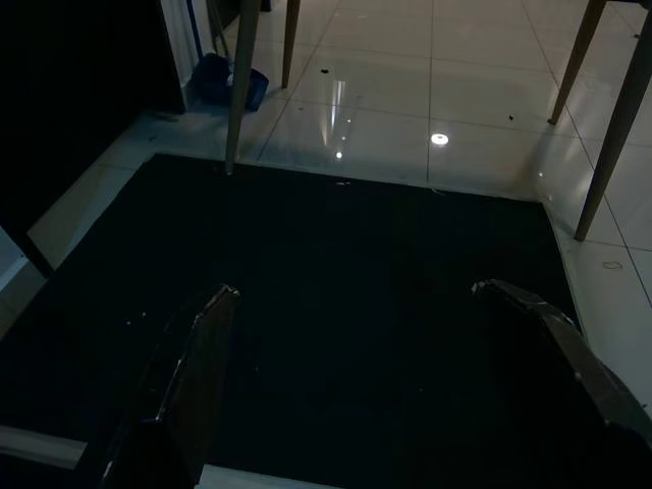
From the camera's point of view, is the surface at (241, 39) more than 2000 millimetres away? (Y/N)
N.
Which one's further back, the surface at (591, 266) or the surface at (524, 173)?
The surface at (524, 173) is farther.
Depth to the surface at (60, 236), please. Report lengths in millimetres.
Maybe 1114 millimetres.
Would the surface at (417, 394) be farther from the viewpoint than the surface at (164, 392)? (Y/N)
Y.
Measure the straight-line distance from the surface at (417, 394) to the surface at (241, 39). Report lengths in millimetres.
Around 930 millimetres, point to point.
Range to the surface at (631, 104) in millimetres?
About 922 millimetres.
